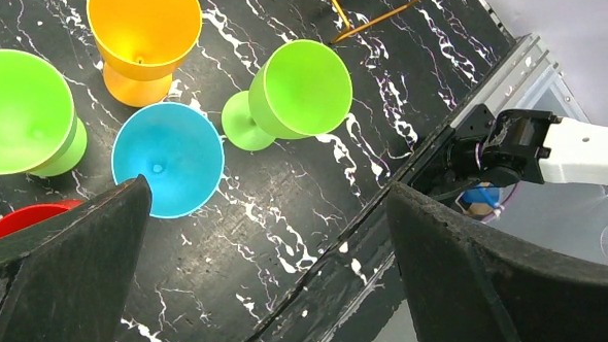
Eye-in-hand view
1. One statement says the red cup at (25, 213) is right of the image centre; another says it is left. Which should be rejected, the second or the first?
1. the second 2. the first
2.
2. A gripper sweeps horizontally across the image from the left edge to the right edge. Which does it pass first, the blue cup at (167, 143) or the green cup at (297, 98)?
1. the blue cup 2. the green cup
1.
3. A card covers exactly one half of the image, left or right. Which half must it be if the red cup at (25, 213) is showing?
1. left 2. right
2.
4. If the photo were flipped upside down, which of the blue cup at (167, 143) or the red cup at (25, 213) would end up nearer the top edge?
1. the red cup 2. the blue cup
1.
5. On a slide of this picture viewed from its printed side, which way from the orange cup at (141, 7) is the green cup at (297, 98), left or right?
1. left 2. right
2.
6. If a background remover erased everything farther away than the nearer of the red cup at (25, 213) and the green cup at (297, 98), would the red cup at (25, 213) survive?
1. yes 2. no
1.
